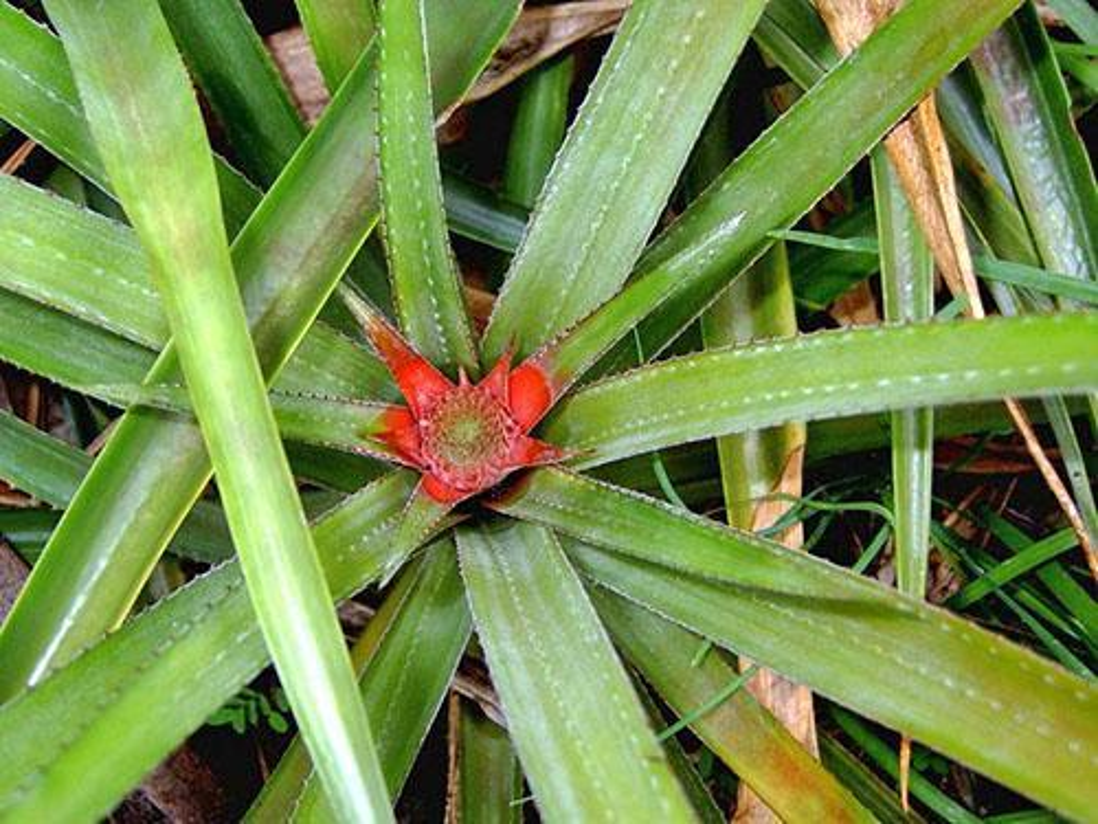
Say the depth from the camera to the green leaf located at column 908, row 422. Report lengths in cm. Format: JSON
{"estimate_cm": 114.3}

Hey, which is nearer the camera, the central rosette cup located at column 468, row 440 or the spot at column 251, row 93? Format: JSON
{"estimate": "central rosette cup located at column 468, row 440"}

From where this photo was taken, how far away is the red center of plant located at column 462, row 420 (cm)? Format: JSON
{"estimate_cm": 103.4}

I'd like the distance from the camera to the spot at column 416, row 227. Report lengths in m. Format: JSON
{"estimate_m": 1.038}

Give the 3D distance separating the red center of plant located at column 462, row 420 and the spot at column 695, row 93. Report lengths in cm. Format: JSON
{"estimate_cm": 21.4}

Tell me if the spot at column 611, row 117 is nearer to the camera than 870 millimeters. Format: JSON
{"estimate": false}

